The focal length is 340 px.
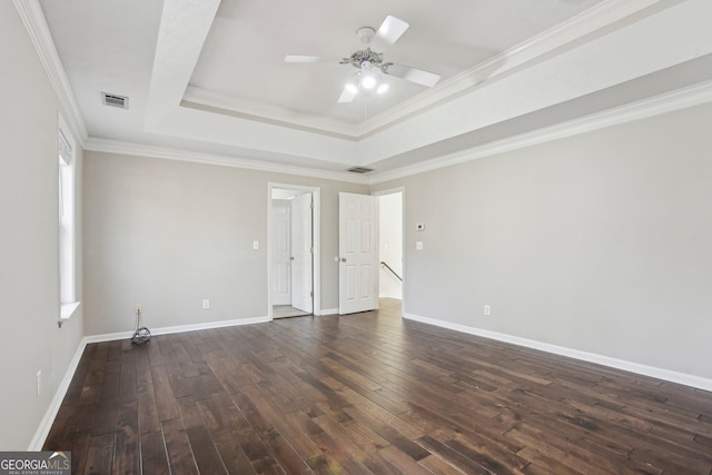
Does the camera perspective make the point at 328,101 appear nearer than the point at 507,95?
No

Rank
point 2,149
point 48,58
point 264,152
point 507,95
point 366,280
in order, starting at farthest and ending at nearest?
point 366,280
point 264,152
point 507,95
point 48,58
point 2,149

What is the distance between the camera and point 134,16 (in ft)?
6.79

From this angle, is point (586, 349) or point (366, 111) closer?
point (586, 349)

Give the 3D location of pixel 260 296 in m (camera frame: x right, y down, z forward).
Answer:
(-1.49, 0.92, 5.38)

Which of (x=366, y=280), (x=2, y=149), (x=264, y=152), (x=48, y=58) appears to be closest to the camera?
(x=2, y=149)

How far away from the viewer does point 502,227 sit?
4.38 m

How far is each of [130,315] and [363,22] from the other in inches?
172

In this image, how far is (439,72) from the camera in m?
3.56

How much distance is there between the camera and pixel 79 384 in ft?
9.86

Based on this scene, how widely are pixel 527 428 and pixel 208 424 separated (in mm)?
2152

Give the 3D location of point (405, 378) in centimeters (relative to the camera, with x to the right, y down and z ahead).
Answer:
(45, 129, 314)

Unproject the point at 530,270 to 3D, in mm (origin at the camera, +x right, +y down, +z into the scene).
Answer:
(2065, 396, 4090)

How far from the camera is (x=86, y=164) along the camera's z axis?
167 inches

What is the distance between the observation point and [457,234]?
493 centimetres

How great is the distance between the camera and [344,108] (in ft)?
14.6

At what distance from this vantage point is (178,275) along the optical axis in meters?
4.75

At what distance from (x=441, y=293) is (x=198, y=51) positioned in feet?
13.8

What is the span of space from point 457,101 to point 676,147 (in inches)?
79.2

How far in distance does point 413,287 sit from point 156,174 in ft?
13.5

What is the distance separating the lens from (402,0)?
2502 millimetres

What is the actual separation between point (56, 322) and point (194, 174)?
108 inches

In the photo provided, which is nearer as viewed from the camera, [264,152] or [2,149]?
[2,149]
